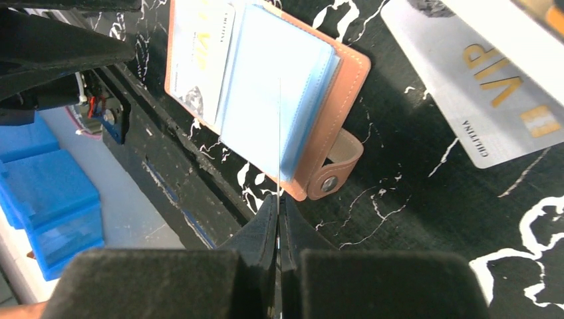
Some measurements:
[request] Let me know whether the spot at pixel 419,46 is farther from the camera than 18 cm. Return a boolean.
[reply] False
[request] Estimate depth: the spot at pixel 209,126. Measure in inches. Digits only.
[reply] 9.0
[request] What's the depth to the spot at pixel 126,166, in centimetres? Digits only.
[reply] 38.9
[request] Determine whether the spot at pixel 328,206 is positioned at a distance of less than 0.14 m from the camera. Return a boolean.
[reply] False
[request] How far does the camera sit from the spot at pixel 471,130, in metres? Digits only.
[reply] 0.125
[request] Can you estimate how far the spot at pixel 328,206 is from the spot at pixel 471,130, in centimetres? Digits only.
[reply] 9.5
